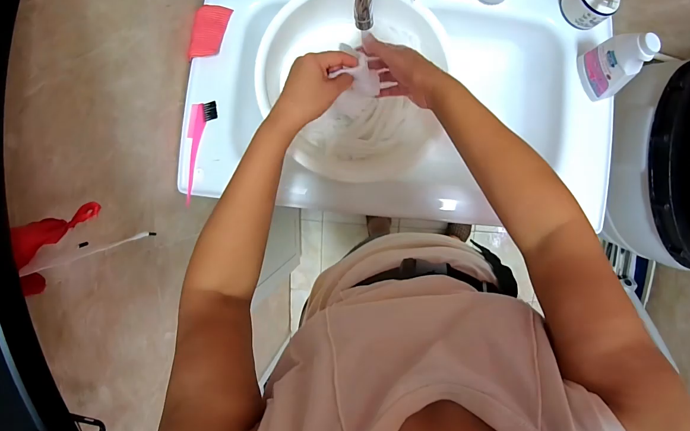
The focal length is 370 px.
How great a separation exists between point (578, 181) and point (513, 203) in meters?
0.33

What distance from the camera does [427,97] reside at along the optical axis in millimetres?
419

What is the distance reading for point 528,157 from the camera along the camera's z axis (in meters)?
0.34

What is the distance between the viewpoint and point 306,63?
0.41 metres

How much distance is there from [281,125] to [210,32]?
365 millimetres

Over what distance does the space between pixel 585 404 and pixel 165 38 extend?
74.4 cm

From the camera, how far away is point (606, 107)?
50.8 centimetres

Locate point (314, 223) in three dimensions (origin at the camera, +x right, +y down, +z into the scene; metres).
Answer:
(-0.122, 0.033, 1.475)

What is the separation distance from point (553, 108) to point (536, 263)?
39.2cm

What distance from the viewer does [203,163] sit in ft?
2.15

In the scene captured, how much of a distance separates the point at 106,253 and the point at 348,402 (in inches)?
17.48

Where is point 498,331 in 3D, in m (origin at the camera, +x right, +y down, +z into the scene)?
(0.129, 0.104, 0.287)

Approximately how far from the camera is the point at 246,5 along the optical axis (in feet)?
1.97

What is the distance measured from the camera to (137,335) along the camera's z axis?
1.832 ft

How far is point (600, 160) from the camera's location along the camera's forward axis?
0.53 metres

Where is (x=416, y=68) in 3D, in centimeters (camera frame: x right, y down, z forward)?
(8.5, -17.9, 41.3)

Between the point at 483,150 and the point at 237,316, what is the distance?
1.050 feet

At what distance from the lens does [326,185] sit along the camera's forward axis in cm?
63.2
